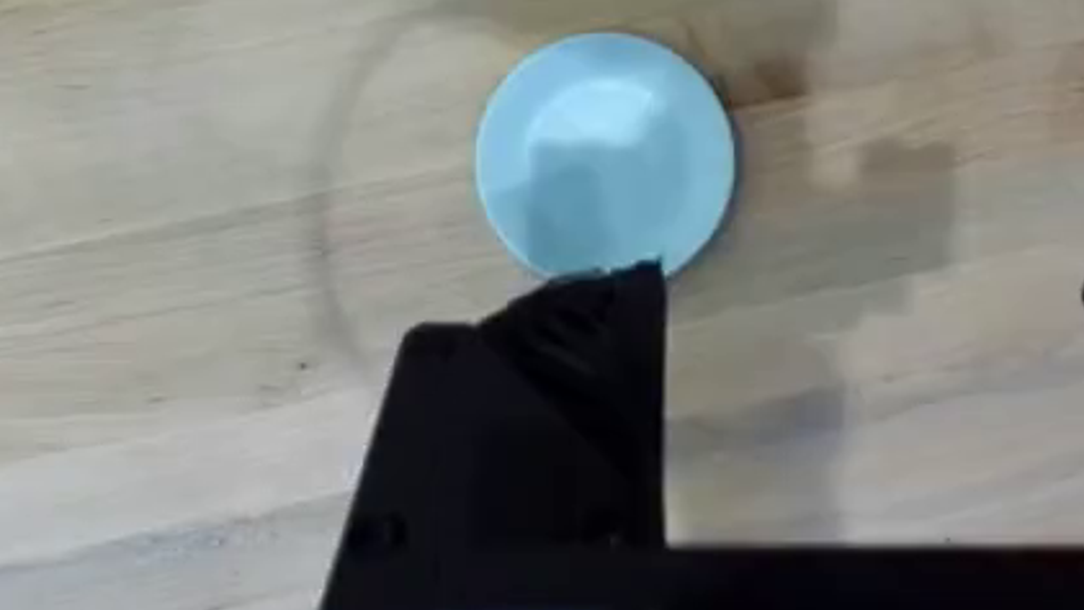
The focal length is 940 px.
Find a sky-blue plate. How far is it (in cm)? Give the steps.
Position in the image: (608, 155)
Opposite edges: (474, 157), (734, 152)
Span in pixels = √((734 - 474)² + (157 - 152)²) = 260 px
Actual span ≈ 11.6 cm
Depth = focal length × actual span / span in pixels = 940 × 11.6 / 260 = 41.9 cm
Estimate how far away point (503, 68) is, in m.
0.418
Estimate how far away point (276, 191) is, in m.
0.420
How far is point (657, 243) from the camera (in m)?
0.427
